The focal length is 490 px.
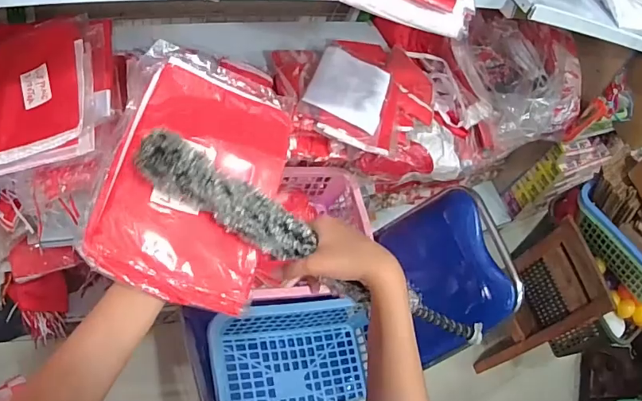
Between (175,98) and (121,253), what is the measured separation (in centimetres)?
18.0

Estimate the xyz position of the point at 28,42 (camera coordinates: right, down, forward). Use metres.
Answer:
(-0.508, -0.264, 0.711)

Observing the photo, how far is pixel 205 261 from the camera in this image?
0.467m

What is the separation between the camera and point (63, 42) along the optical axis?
720 millimetres

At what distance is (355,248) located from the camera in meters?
0.470

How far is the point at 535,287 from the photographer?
1500 millimetres

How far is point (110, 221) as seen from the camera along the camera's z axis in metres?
0.435

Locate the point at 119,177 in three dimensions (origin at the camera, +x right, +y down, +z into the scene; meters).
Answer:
(-0.196, -0.019, 0.452)

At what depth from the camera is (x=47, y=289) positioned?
1162mm

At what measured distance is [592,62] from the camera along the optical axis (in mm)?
1482

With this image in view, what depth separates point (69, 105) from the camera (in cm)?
69.2

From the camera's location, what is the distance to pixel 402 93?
3.417ft

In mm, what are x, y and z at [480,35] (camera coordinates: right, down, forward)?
(454, -430, 1247)

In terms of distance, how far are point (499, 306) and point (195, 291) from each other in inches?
29.17
